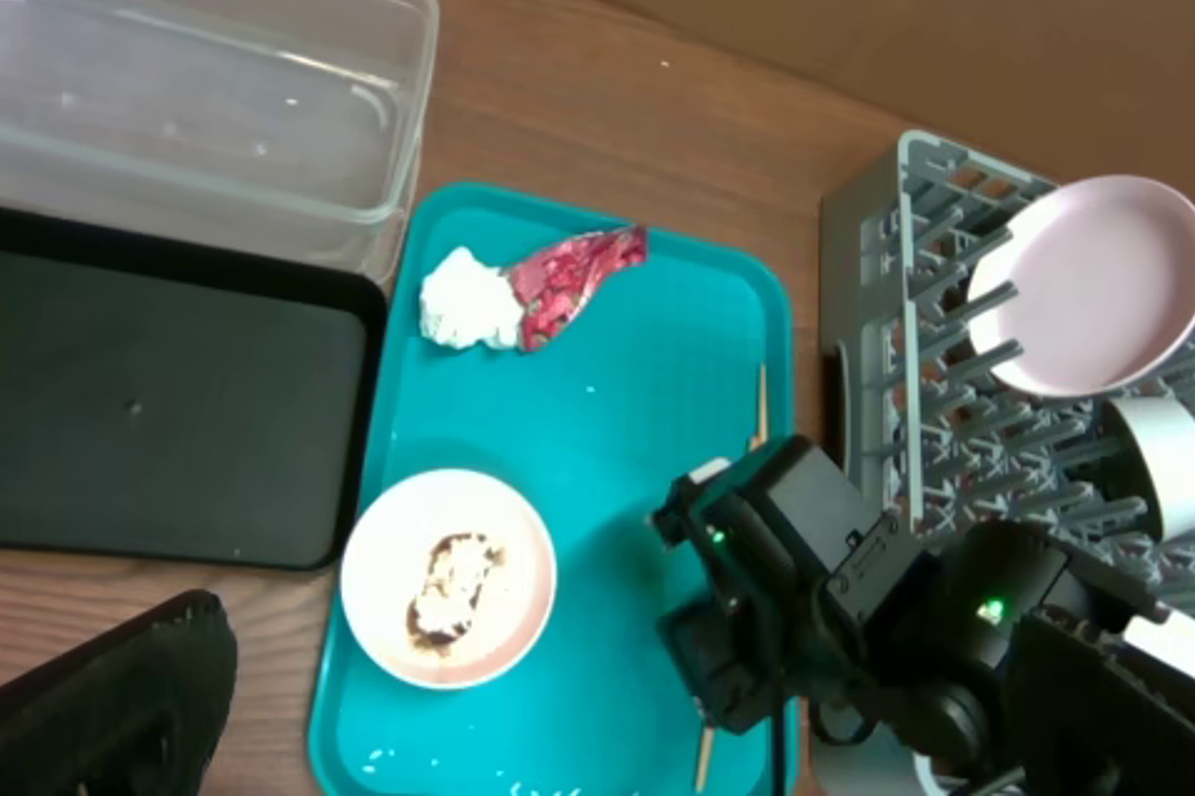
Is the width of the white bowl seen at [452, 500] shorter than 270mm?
yes
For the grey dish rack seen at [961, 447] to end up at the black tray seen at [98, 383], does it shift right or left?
left
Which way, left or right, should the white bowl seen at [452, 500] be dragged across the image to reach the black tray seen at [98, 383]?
left
